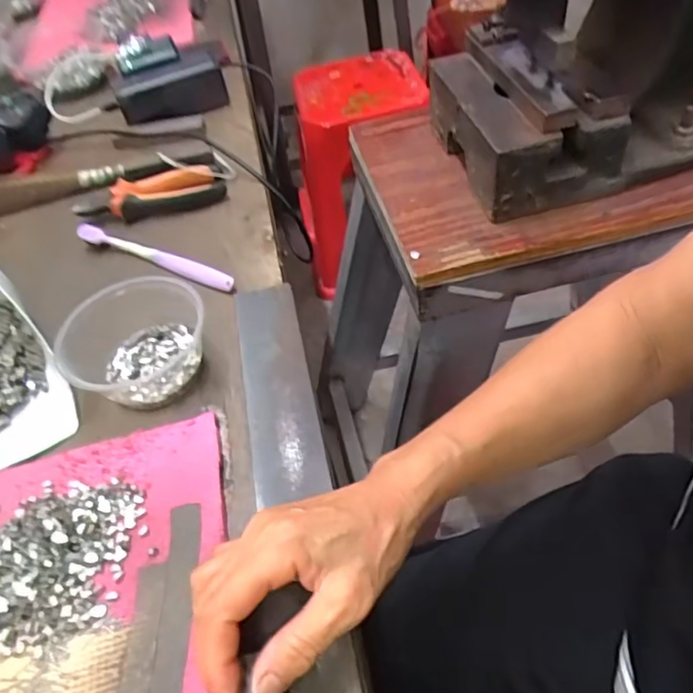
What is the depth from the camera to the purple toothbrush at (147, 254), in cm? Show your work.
Edge pixels: (76, 228), (235, 287)
Physical size parallel to the image plane ≈ 15.6 cm
Size in pixels = √((235 − 76)² + (287 − 228)²) = 170 px
Focal length ≈ 570 px
Depth = focal length × physical size ÷ size in pixels = 570 × 15.6 ÷ 170 = 52.3 cm
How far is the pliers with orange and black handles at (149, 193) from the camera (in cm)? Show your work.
Edge pixels: (72, 211), (224, 182)
Physical size parallel to the image plane ≈ 15.9 cm
Size in pixels = √((224 − 72)² + (211 − 182)²) = 155 px
Depth = focal length × physical size ÷ size in pixels = 570 × 15.9 ÷ 155 = 58.5 cm
